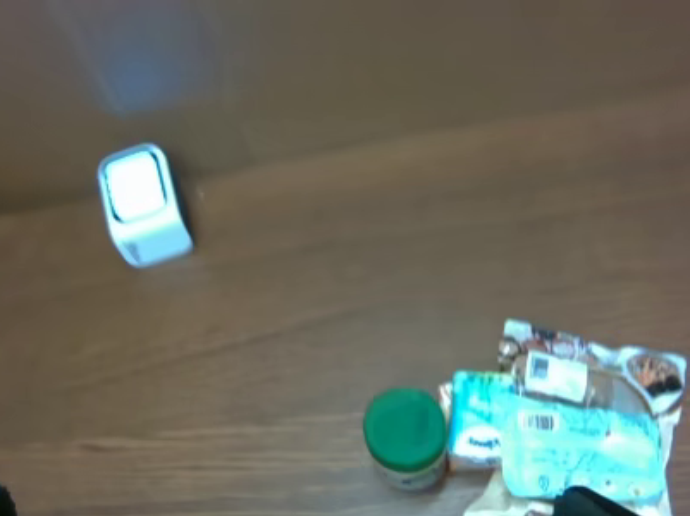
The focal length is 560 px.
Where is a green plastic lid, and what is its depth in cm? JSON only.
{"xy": [403, 420], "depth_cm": 44.7}
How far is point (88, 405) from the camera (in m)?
0.63
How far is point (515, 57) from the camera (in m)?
0.63
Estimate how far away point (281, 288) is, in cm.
65.0
